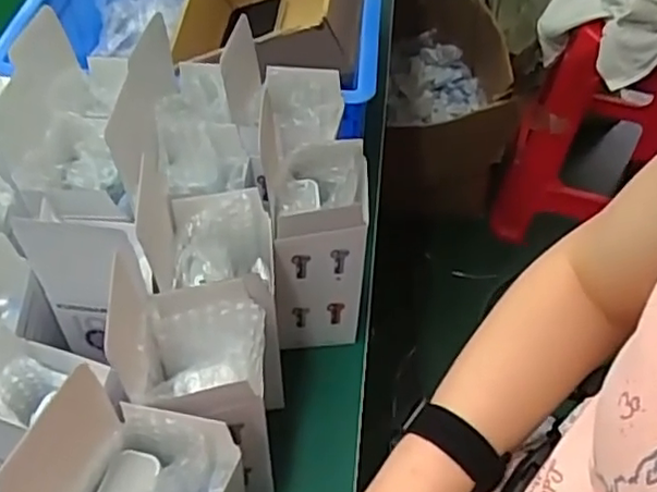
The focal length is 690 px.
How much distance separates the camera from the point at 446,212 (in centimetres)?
162.8

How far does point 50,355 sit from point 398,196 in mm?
1174

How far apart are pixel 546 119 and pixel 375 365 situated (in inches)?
24.18

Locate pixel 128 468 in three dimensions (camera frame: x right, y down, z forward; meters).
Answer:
(-0.113, 0.126, 0.389)

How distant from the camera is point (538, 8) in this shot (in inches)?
60.32

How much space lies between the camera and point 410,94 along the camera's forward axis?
1.69 meters

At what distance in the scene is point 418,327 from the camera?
145.2 cm

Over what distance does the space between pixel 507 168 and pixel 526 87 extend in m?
0.23

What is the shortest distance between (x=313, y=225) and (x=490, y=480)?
0.20 meters

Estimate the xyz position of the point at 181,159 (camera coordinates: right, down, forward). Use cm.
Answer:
(-11.2, -6.6, 52.3)

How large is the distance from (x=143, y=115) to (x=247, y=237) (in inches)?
4.74

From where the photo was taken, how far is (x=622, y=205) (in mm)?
360

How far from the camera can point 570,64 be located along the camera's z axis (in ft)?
4.29

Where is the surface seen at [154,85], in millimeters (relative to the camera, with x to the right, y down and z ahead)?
(-131, -121, 519)

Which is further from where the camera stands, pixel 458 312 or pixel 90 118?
pixel 458 312

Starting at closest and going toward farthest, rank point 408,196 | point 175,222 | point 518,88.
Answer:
point 175,222, point 518,88, point 408,196

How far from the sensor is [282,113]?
52.4 cm

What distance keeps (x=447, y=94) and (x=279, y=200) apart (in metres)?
1.27

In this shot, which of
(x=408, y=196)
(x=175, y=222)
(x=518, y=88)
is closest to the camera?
(x=175, y=222)

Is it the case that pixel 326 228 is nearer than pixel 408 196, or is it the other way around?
pixel 326 228

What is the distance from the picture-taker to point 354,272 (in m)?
0.54

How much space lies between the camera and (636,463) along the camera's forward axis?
0.23 meters
